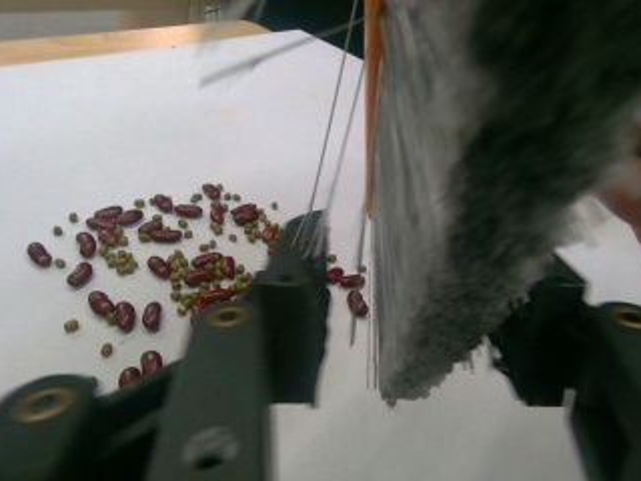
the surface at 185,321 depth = 21 centimetres
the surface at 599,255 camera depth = 32 centimetres
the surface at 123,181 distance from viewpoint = 28 centimetres
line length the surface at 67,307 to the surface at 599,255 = 35 centimetres
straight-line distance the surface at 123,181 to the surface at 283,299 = 24 centimetres
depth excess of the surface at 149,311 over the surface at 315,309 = 12 centimetres
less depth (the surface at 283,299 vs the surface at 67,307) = the surface at 283,299
